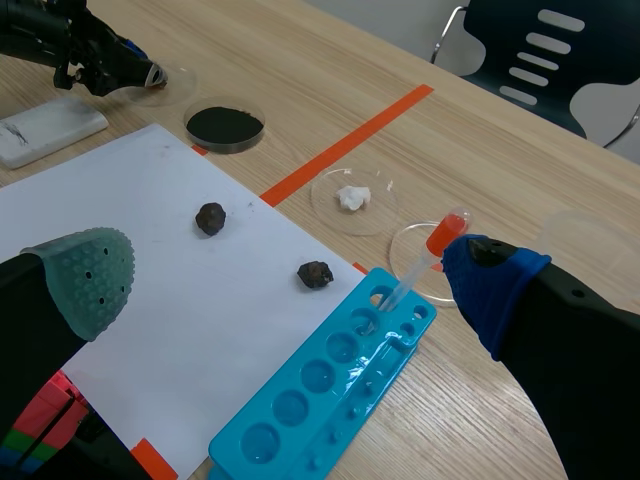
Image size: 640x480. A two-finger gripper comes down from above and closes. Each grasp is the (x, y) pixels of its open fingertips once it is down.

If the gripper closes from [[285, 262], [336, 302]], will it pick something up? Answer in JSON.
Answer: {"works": true}

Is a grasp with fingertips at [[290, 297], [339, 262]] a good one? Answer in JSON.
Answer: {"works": true}

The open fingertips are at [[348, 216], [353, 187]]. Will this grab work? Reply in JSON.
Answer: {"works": true}

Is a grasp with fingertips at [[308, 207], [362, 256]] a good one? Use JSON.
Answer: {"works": false, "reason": "misses"}

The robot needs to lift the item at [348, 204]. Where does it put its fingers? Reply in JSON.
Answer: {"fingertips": [[329, 178], [374, 225]]}

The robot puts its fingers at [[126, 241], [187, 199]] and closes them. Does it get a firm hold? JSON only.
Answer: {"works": false, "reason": "misses"}

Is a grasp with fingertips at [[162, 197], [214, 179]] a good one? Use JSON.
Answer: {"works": false, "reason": "misses"}

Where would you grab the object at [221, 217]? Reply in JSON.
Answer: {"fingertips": [[184, 227], [238, 219]]}

